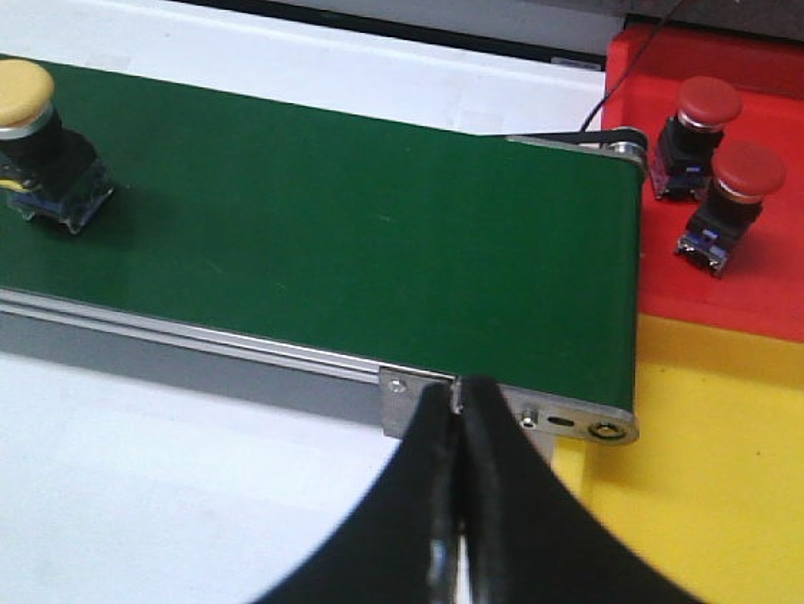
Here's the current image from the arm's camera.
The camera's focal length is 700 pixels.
Query: Which side of the red button located at (707, 99) needs a block so the yellow button located at (26, 85) can't slide sideways into it, right or left, from the camera's view?
Result: left
Query: Suppose a half-photo thumbnail must include the yellow button located at (26, 85). Which half, right or left, should it show?
Result: left
